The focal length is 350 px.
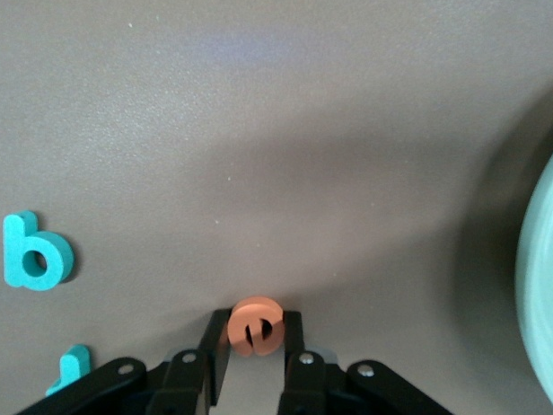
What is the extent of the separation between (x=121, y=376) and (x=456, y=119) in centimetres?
15.0

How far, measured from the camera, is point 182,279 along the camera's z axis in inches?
6.03

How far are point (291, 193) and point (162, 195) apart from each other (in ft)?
0.176

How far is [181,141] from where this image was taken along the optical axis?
14.1 centimetres

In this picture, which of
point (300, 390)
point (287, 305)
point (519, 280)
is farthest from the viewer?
point (287, 305)

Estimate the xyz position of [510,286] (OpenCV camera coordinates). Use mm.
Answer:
(103, 34, 150)

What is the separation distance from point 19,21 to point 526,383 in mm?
264

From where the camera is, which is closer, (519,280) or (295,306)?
(519,280)

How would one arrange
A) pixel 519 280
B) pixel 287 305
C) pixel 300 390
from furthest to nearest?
pixel 287 305 → pixel 519 280 → pixel 300 390

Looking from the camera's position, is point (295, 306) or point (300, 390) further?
point (295, 306)

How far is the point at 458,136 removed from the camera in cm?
13.8

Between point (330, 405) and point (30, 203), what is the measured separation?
5.62 inches

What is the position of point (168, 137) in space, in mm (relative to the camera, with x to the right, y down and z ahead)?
(-44, -28, 141)

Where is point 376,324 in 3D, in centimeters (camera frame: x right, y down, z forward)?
(4.5, 5.3, 15.6)

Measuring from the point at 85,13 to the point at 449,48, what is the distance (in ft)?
0.458

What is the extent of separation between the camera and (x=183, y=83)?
13.6 cm

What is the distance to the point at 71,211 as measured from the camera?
0.485 feet

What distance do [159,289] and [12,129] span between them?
0.291ft

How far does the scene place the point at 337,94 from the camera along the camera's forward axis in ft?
0.446

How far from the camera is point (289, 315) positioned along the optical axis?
151 millimetres

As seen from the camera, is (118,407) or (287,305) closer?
(118,407)

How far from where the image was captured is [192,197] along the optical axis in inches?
5.73

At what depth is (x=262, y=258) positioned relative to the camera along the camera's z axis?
0.150 metres
